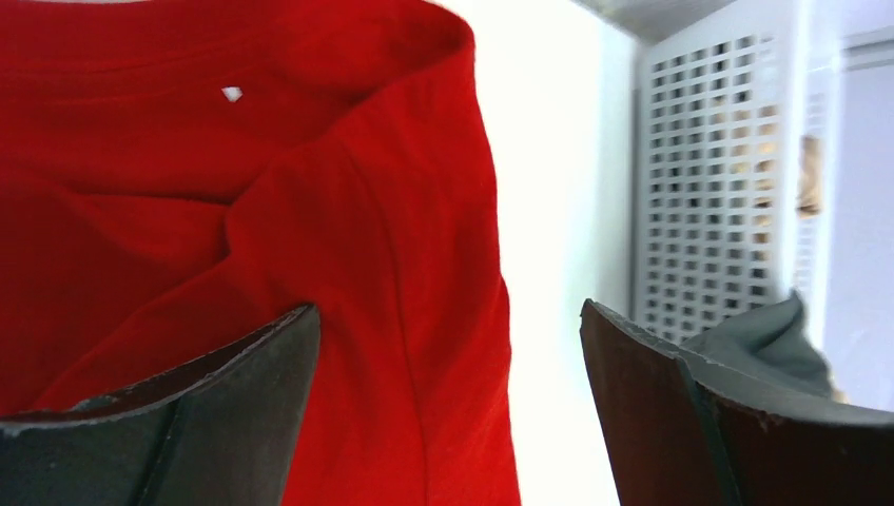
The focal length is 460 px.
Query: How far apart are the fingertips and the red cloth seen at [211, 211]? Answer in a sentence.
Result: The distance separating the red cloth seen at [211, 211] from the fingertips is 7.5 centimetres.
